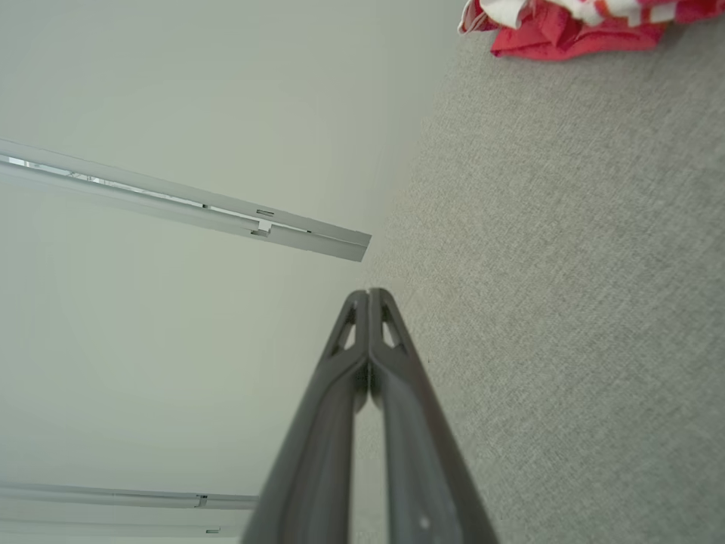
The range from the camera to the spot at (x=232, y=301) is 0.86 metres.
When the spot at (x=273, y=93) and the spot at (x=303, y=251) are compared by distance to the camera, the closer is the spot at (x=273, y=93).
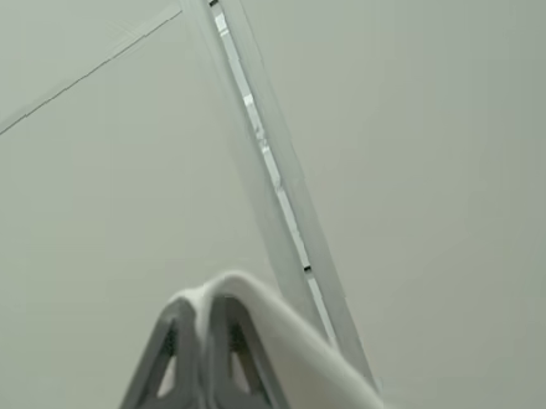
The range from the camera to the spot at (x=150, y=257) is 0.86 metres.
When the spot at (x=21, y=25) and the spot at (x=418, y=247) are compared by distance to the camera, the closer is the spot at (x=418, y=247).
